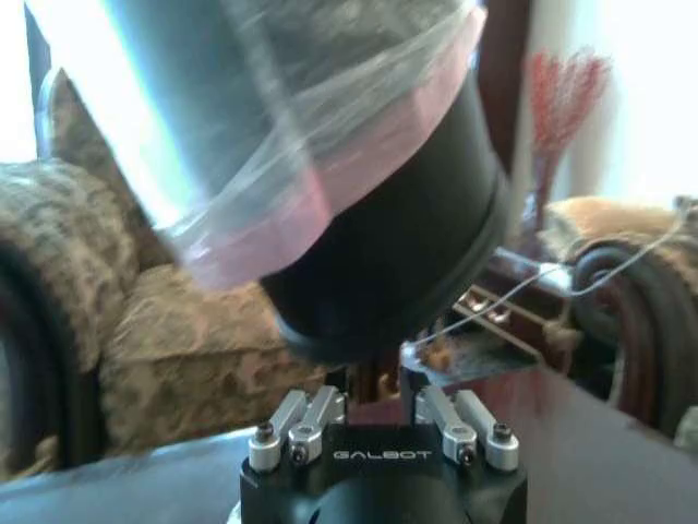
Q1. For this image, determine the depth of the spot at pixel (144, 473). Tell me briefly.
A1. I'd say 339 mm.

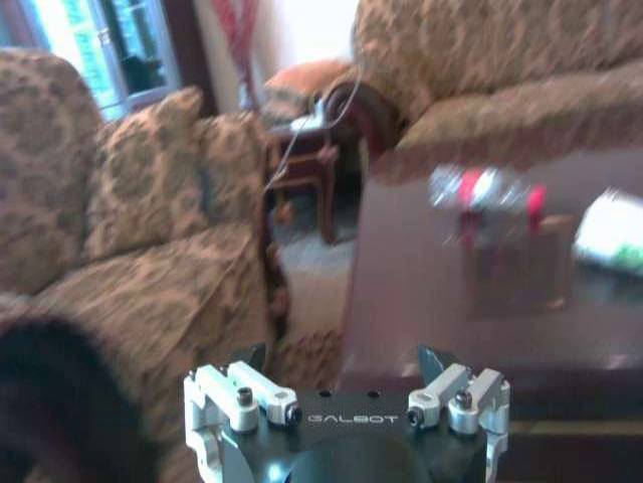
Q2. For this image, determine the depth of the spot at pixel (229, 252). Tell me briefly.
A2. I'd say 924 mm.

